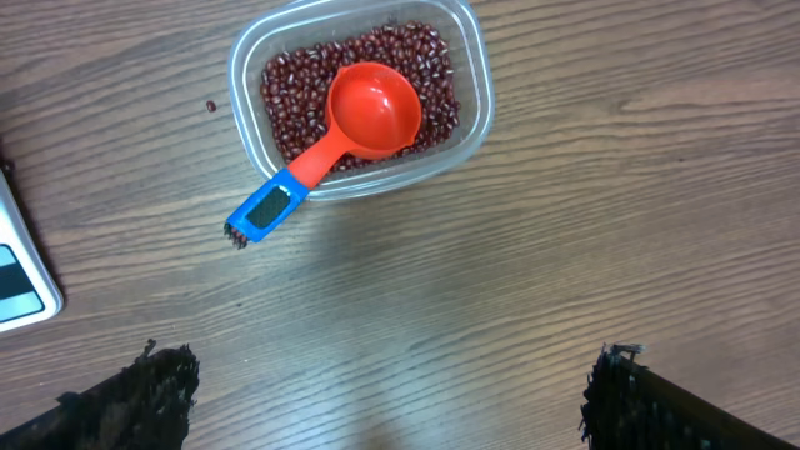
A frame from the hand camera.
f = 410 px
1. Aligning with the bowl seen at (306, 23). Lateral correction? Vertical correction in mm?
Left 56 mm, then up 80 mm.
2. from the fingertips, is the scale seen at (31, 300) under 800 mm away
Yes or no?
Yes.
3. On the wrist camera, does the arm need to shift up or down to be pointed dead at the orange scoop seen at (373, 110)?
Up.
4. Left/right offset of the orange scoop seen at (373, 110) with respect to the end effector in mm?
Left 17 mm.
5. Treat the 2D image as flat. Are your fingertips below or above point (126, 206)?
Below.
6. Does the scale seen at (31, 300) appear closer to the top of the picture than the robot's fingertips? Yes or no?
Yes.
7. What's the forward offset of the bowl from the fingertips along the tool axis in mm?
201 mm.
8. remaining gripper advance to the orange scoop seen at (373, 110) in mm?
206 mm.
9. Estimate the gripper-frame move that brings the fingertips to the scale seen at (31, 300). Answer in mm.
Left 269 mm, then down 104 mm, then forward 171 mm.
